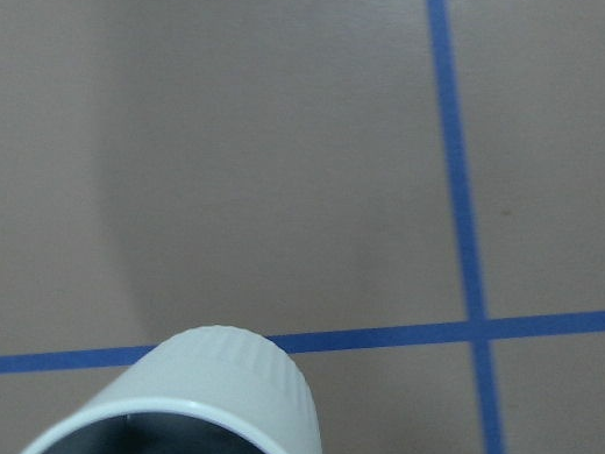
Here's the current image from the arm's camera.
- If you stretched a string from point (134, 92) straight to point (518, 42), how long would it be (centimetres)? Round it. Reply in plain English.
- Point (518, 42) lies at a distance from point (134, 92) of about 20 centimetres.
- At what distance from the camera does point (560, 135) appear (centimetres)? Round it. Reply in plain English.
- In this image, the depth of point (560, 135) is roughly 27 centimetres.
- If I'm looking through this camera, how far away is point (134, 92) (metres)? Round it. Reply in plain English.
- The estimated depth of point (134, 92) from the camera is 0.29 metres.
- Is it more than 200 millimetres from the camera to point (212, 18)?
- Yes.
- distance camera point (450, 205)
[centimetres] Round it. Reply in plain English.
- The distance from the camera to point (450, 205) is 28 centimetres.
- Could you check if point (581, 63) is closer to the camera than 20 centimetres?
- No.
